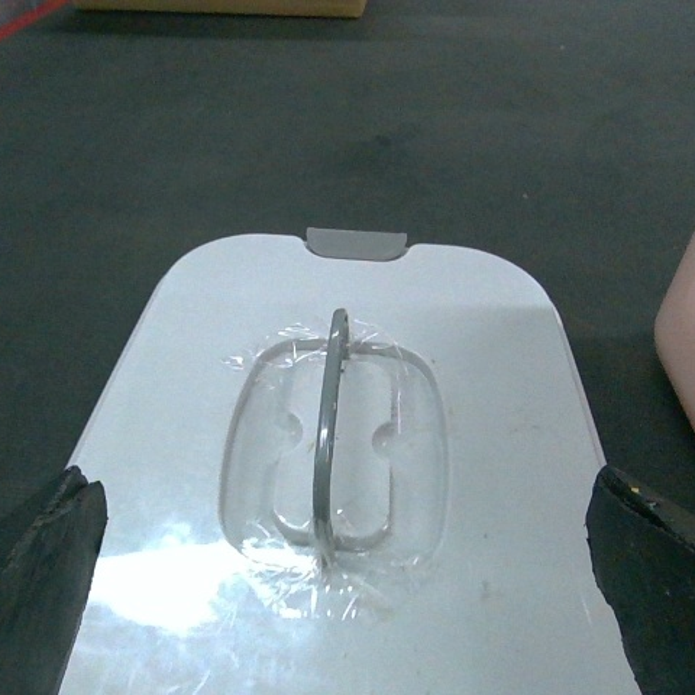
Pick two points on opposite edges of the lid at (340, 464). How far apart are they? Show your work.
Real size ≈ 21.6 cm
Endpoints: (76, 464), (603, 464)
Size in the image = 603 - 76 = 527 px
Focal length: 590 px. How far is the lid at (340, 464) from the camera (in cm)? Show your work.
Depth = focal length * real size / size in the image = 590 * 21.6 / 527 = 24.2 cm
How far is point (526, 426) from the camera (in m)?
0.248
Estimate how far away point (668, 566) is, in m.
0.081
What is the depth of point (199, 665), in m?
0.186
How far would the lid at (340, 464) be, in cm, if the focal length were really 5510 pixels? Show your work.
Depth = focal length * real size / size in the image = 5510 * 21.6 / 527 = 225.8 cm
